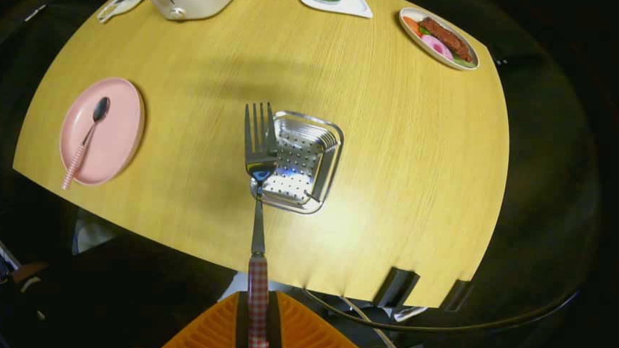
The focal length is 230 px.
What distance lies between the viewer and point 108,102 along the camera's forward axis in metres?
0.292

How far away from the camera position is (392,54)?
0.351 meters

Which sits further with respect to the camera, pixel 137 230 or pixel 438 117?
pixel 438 117

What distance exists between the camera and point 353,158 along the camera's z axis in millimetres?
323

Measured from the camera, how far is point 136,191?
0.292 m

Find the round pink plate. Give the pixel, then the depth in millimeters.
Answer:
(119, 135), 297 millimeters

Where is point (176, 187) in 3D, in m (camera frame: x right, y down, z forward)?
(-0.189, 0.018, 0.299)

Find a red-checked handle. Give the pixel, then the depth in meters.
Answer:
(259, 306), 0.110 meters

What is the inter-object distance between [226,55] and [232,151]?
199 mm

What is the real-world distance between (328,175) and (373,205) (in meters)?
0.084

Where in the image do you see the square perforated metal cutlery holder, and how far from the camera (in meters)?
(301, 162), 0.300 meters

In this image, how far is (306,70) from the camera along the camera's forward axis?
33.6cm

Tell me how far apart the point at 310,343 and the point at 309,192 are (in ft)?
0.760

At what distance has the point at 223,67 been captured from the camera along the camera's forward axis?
12.93 inches

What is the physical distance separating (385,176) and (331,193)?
8.4cm

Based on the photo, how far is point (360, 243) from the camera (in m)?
0.313

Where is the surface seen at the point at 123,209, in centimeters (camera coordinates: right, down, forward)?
(-29.4, 5.6, 28.6)

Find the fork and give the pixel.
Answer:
[258, 175]

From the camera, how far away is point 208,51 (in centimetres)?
32.9
